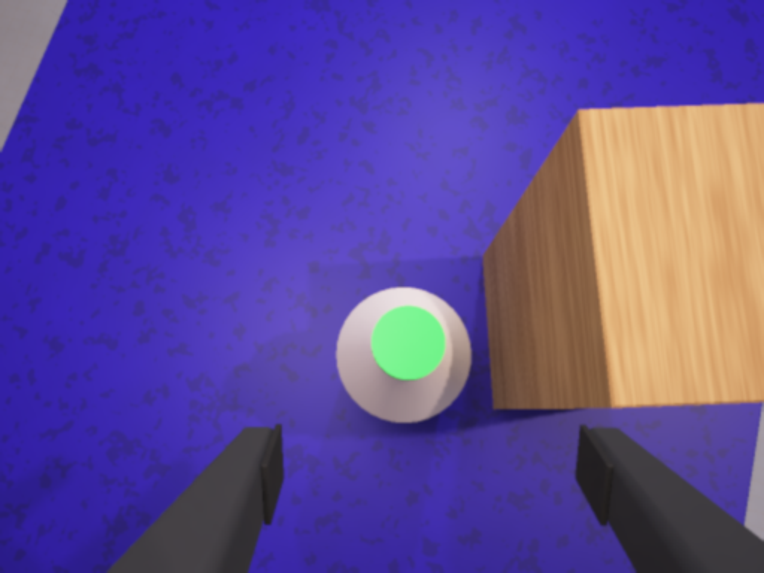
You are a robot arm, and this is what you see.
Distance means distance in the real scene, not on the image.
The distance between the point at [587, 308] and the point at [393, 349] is 7.6 centimetres.
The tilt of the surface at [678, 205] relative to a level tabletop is 0°.
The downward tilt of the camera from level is 78°.
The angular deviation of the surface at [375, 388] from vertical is 30°.
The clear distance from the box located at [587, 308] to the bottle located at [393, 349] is 3.0 centimetres.
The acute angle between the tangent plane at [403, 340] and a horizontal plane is 0°.
